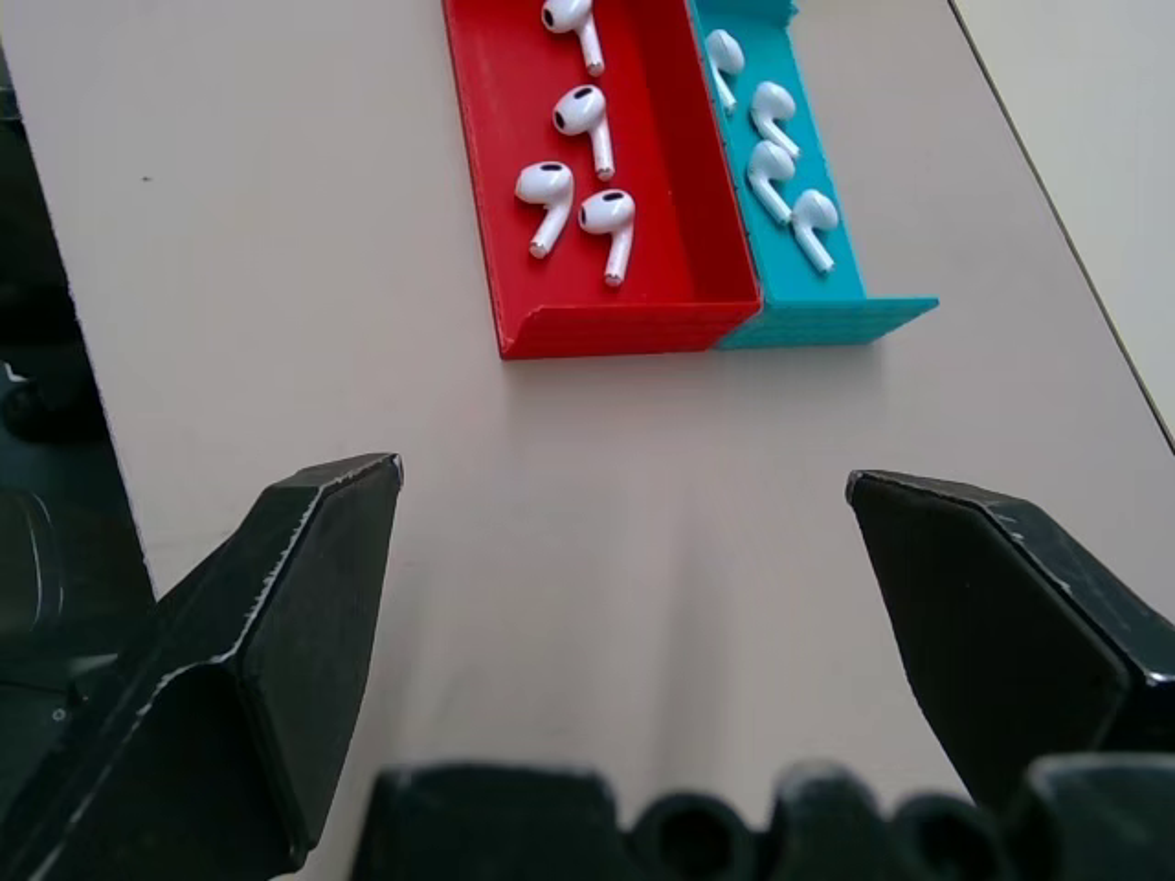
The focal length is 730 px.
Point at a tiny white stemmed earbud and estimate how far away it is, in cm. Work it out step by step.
Location: (544, 184)
Edges: (545, 162), (545, 257)
Apparent size = 257 - 162 = 95 px
Physical size ≈ 3.0 cm
Distance = focal length * physical size / apparent size = 730 * 3.0 / 95 = 23.1 cm
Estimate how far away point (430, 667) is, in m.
0.18
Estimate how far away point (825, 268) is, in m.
0.26
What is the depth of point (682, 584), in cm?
21.0
